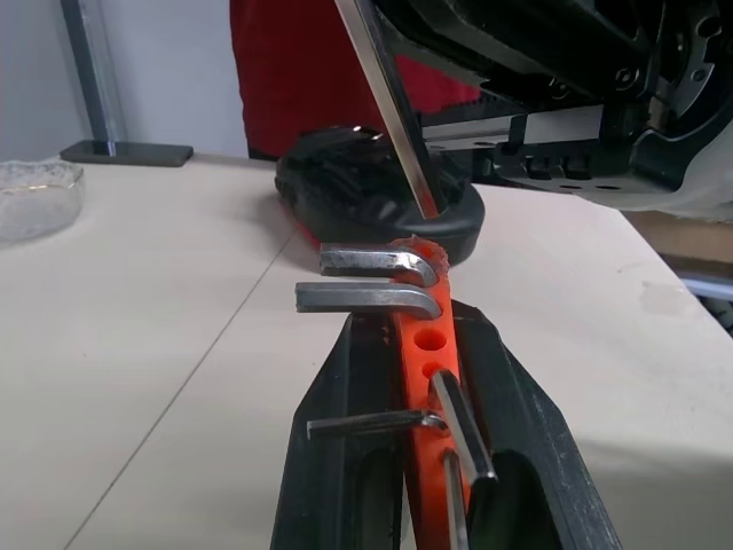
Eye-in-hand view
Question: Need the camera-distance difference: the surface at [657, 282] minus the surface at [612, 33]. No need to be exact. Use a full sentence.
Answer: The front-to-back separation from the surface at [612, 33] back to the surface at [657, 282] is 35 centimetres.

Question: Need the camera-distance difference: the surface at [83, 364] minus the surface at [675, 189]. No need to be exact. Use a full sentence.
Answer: The front-to-back separation from the surface at [675, 189] back to the surface at [83, 364] is 18 centimetres.

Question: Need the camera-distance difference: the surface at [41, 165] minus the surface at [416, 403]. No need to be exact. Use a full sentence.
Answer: The front-to-back separation from the surface at [416, 403] back to the surface at [41, 165] is 38 centimetres.

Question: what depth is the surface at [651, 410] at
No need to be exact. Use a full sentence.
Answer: The distance between the lens and the surface at [651, 410] is 28 centimetres.

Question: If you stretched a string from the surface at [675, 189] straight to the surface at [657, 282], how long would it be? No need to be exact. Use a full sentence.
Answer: The distance from the surface at [675, 189] to the surface at [657, 282] is 39 centimetres.

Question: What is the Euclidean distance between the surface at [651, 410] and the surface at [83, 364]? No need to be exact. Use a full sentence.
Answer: The actual distance between the surface at [651, 410] and the surface at [83, 364] is close to 35 centimetres.

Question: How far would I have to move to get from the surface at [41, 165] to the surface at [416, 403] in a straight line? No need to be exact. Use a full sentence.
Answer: A straight line from the surface at [41, 165] to the surface at [416, 403] would be 52 centimetres long.

